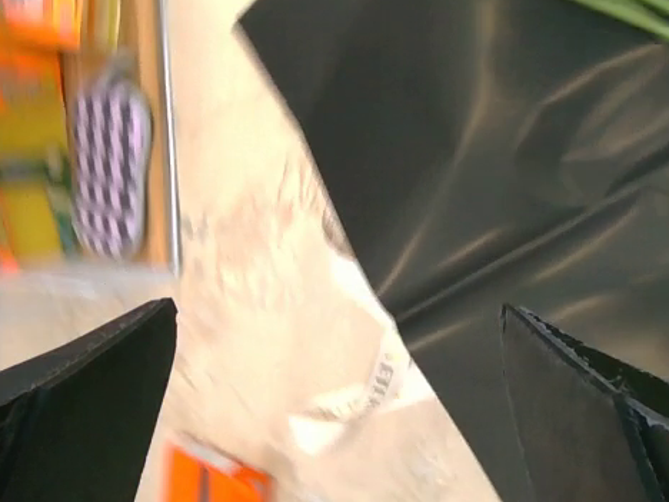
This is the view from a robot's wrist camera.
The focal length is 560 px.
**Tell me whether the jaws would still fall short of the orange packet at <216, 495> once pushed 10 cm along their axis.**
no

**What direction, left or right, puts the gripper in line with the orange packet at <216, 495>?**
left

